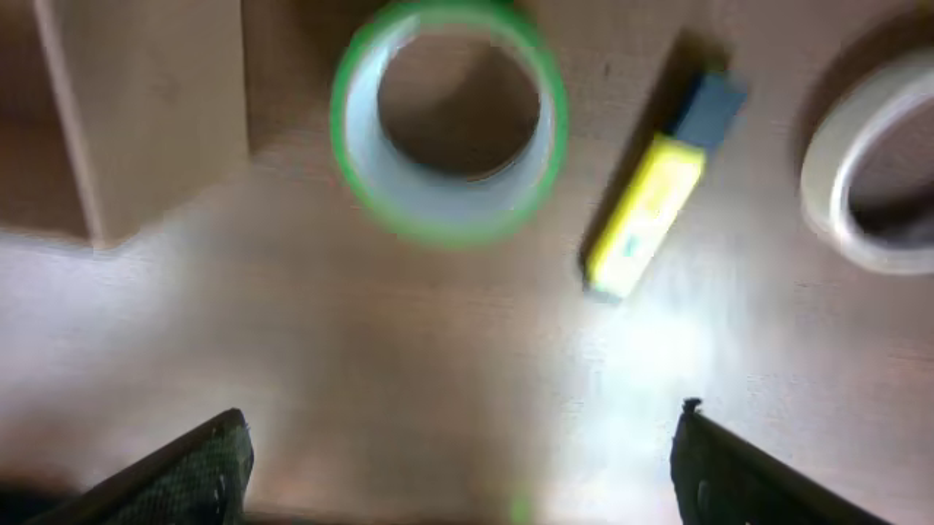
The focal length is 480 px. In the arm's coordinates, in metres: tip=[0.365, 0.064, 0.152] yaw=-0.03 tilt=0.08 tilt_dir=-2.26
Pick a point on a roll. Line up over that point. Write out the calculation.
Roll: pixel (445, 212)
Going straight down, the gripper lands at: (480, 179)
Gap right in the picture ≈ -0.015 m
Gap up in the picture ≈ -0.007 m
Picture right, in the arm's axes = (cos(yaw), sin(yaw)) = (cos(-0.03), sin(-0.03)) = (1.000, -0.030)
Picture up, in the arm's axes = (-sin(yaw), cos(yaw)) = (0.030, 1.000)
Move = gap right × picture right + gap up × picture up = -0.015 × (1.000, -0.030) + (-0.007) × (0.030, 1.000) = (-0.015, -0.007) m
New position = tip + move = (0.365, 0.064) + (-0.015, -0.007) = (0.350, 0.057) m
Length of the move = √((-0.015)² + (-0.007)²) = 0.017 m
Already lined up (within 0.02 m)? 0.017 < 0.02, so yes
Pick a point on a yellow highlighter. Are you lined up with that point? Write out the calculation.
Yellow highlighter: pixel (669, 172)
Going straight down, the gripper lands at: (480, 179)
Gap right in the picture ≈ 0.086 m
Gap up in the picture ≈ 0.011 m
Picture right, in the arm's axes = (cos(yaw), sin(yaw)) = (cos(-0.03), sin(-0.03)) = (1.000, -0.030)
Picture up, in the arm's axes = (-sin(yaw), cos(yaw)) = (0.030, 1.000)
Move = gap right × picture right + gap up × picture up = 0.086 × (1.000, -0.030) + 0.011 × (0.030, 1.000) = (0.086, 0.008) m
New position = tip + move = (0.365, 0.064) + (0.086, 0.008) = (0.451, 0.072) m
Length of the move = √(0.086² + 0.008²) = 0.086 m
Lined up (within 0.02 m)? 0.086 ≥ 0.02, so no
